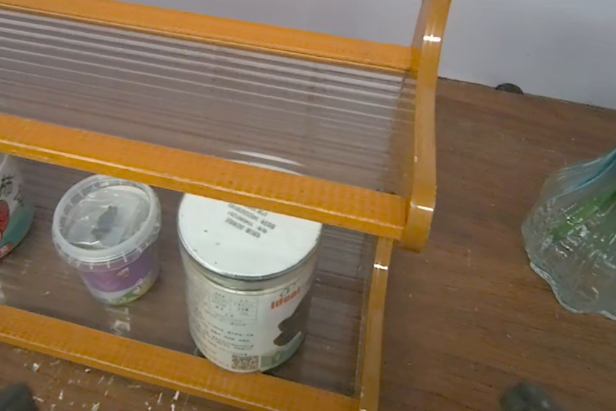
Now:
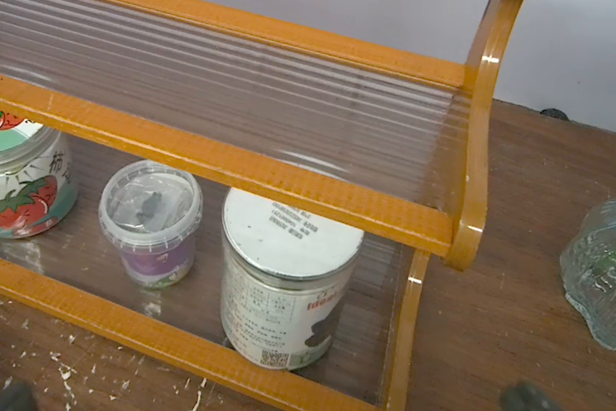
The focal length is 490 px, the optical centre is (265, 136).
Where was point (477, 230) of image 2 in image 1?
[428, 210]
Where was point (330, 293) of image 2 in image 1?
[293, 289]
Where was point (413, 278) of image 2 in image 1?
[379, 265]
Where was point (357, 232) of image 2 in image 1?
[314, 225]
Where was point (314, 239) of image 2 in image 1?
[271, 236]
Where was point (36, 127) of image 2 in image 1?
out of view
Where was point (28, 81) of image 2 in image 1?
out of view
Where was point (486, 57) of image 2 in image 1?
[427, 37]
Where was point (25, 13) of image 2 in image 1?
out of view
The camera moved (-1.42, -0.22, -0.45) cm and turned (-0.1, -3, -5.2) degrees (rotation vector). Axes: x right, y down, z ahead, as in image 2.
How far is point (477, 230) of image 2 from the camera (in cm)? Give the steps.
Match in image 1: (428, 210)
Lens distortion: small
With the camera's turn undone = (428, 210) rotated by (0.1, 3, 5.2) degrees = (449, 226)
Shift in x = 449 - 477 = -28 px
Pixels from centre = 449 - 265 = 184 px
Depth = (focal length × move right - pixels from centre × move ahead) / shift = (490 × (-1.42) - 184 × (-0.45)) / (-28) = (-695.8 - (-82.8)) / (-28) = -613 / (-28) = 21.9 cm
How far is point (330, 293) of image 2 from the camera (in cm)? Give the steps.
Match in image 1: (293, 289)
Lens distortion: small, but non-square pixels can throw off triangulation
Depth ≈ 28.0 cm
